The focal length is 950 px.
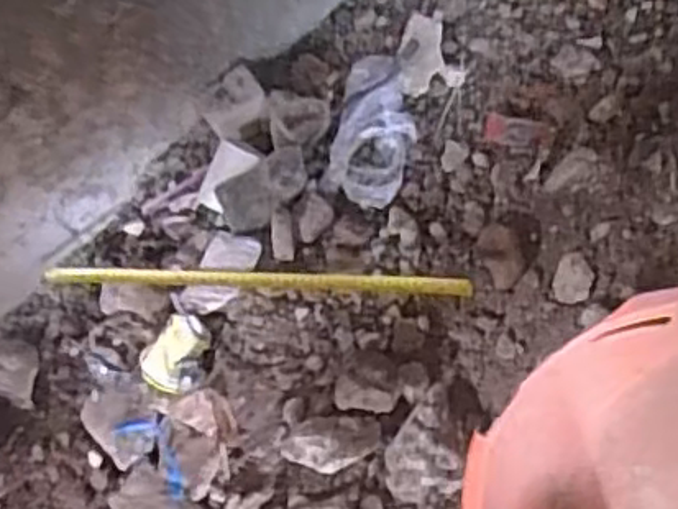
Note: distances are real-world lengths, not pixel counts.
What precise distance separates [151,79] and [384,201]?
0.937 feet

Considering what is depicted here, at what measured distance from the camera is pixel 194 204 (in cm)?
107.9

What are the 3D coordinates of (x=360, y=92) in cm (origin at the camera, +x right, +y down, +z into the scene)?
(2.4, -18.1, 107.0)

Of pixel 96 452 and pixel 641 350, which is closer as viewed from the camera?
pixel 641 350

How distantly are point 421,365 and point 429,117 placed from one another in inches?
11.22

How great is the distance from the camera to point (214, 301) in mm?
1053

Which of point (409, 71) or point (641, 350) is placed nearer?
point (641, 350)

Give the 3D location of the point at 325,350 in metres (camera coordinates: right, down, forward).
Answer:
(-0.014, 0.106, 1.059)

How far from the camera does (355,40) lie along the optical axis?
3.688 ft

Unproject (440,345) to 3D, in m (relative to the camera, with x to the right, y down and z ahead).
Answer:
(0.116, 0.104, 1.085)

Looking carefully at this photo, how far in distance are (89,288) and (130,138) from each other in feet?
0.62

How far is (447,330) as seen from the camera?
42.71 inches

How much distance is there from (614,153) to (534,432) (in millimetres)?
320

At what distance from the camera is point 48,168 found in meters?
0.95

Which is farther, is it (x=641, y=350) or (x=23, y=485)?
(x=23, y=485)

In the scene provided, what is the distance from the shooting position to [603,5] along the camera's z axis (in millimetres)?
1115

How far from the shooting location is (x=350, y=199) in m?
1.07

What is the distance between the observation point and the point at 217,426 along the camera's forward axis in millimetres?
1029

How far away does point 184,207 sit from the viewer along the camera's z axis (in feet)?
3.56

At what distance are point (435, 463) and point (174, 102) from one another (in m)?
0.48

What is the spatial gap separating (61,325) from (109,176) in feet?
0.63
